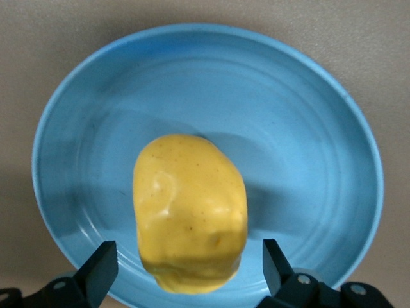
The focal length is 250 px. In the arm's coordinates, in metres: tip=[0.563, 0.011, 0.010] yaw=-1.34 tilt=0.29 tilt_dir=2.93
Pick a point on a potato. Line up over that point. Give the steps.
Potato: pixel (190, 211)
Going straight down, the gripper lands at: (190, 245)
Gap right in the image: about 0.007 m
Gap up in the image: about 0.047 m
Image right, in the arm's axes = (cos(yaw), sin(yaw)) = (cos(-1.34), sin(-1.34)) = (0.229, -0.973)
Image up, in the arm's axes = (-sin(yaw), cos(yaw)) = (0.973, 0.229)
Move = gap right * image right + gap up * image up = 0.007 * (0.229, -0.973) + 0.047 * (0.973, 0.229) = (0.047, 0.004) m
Goal = tip + move = (0.563, 0.011) + (0.047, 0.004) = (0.610, 0.015) m
Length of the move = sqrt(0.047^2 + 0.004^2) = 0.047 m
Already lined up (within 0.02 m)? 0.047 >= 0.02, so no
